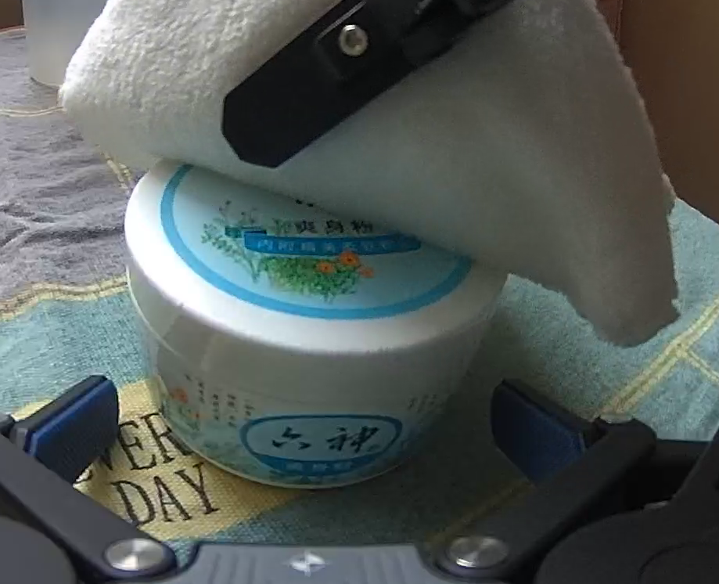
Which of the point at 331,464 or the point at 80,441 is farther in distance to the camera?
the point at 331,464

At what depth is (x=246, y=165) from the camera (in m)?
0.132

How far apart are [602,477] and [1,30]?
483 mm

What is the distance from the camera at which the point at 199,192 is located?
0.458ft

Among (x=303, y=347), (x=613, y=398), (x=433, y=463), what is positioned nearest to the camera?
(x=303, y=347)

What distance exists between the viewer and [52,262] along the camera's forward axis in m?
0.187

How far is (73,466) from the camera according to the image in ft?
0.368

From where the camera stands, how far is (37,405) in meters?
0.145

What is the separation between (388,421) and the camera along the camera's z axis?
129 millimetres

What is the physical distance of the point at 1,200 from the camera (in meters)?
0.210

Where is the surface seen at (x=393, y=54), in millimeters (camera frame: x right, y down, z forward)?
(6, -41, 94)

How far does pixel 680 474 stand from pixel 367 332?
0.221 ft

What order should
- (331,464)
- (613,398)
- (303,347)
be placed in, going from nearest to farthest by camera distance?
(303,347)
(331,464)
(613,398)

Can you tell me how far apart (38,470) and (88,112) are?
0.313 feet

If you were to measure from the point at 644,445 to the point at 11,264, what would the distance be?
20.0 centimetres

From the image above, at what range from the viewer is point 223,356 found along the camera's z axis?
11.4 centimetres

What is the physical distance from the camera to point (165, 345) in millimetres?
123

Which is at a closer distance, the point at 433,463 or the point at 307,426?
the point at 307,426

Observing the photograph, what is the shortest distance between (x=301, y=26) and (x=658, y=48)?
3.600 feet

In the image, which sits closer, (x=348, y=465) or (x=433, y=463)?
(x=348, y=465)

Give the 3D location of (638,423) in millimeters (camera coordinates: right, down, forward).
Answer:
(54, 26, 101)

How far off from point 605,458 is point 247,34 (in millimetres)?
105

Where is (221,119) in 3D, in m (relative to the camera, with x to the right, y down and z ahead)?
(-0.029, -0.037, 0.118)
